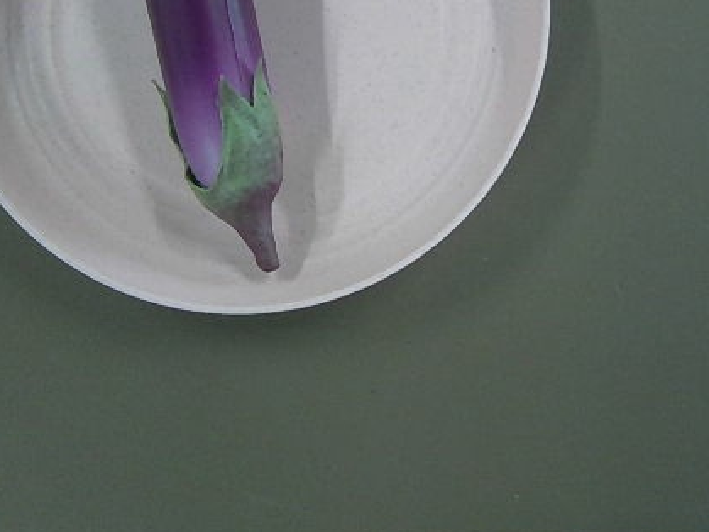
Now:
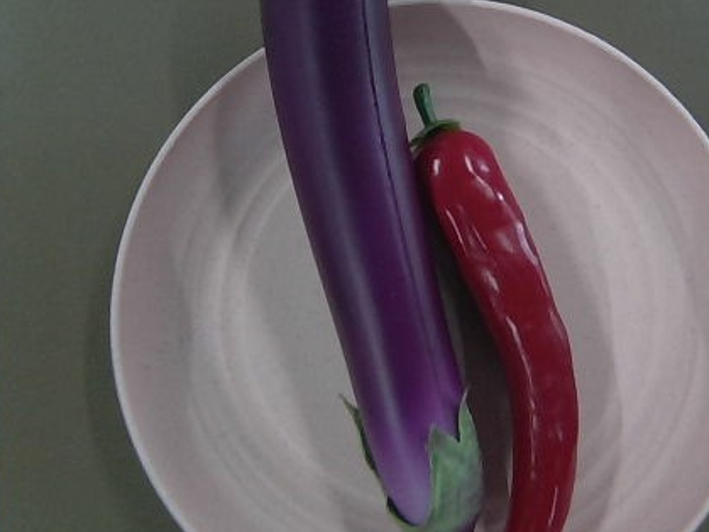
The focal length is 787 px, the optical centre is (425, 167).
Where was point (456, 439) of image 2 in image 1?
[249, 103]
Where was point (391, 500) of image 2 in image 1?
[189, 168]
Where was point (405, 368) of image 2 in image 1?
[201, 30]
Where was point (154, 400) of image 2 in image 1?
out of view
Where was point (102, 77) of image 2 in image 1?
out of view
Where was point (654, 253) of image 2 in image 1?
out of view
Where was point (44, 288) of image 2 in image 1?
out of view
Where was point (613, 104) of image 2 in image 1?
out of view
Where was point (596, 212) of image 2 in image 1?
out of view
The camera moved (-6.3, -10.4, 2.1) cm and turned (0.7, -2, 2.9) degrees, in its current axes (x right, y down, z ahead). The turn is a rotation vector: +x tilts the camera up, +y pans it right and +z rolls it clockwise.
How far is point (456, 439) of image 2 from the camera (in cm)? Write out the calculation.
Same point in image 1: (249, 103)
Lens distortion: small
Corrected for the turn = (249, 103) rotated by (-0.7, 2, -2.9) degrees = (275, 121)
Parallax in y = 121 − 439 = -318 px
Pixels from centre = 121 − 167 = -46 px
Depth = (focal length × move down − pixels from centre × move ahead) ÷ parallax = (787 × (-10.4) − (-46) × 2.1) ÷ (-318) = (-8184.8 − (-96.6)) ÷ (-318) = -8088.2 ÷ (-318) = 25.4 cm
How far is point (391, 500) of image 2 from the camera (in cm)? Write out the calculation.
Same point in image 1: (189, 168)
Lens distortion: small
Corrected for the turn = (189, 168) rotated by (-0.7, 2, -2.9) degrees = (219, 189)
Parallax in y = 189 − 500 = -311 px
Pixels from centre = 189 − 167 = 22 px
Depth = (focal length × move down − pixels from centre × move ahead) ÷ parallax = (787 × (-10.4) − 22 × 2.1) ÷ (-311) = (-8184.8 − 46.2) ÷ (-311) = -8231 ÷ (-311) = 26.5 cm
